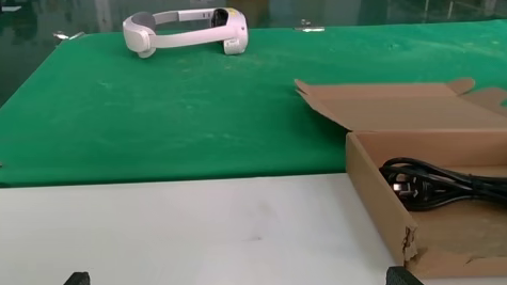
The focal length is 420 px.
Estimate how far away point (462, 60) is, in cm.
84.5
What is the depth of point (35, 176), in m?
0.540
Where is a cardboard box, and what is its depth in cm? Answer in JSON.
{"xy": [486, 131], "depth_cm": 49.7}
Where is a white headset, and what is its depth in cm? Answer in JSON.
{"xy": [230, 25], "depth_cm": 87.8}
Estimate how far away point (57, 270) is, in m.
0.395
